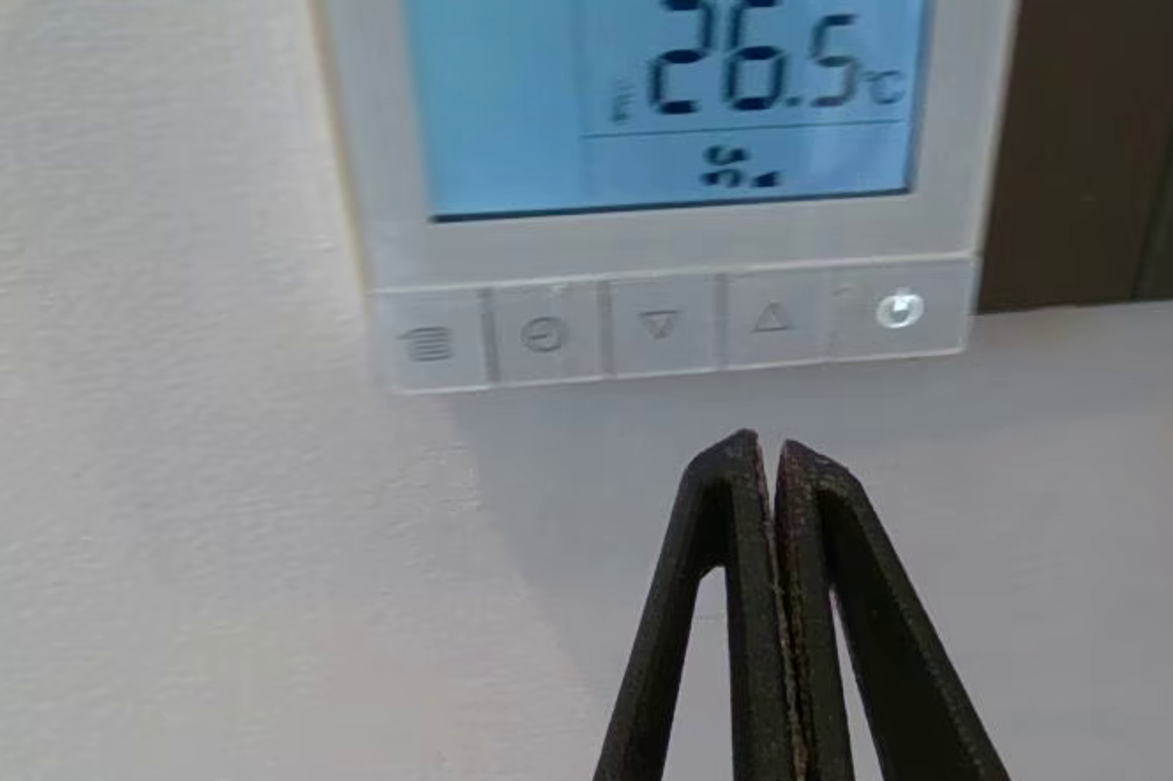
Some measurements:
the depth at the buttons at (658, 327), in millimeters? Around 155 mm.
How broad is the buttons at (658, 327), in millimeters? Around 14 mm.
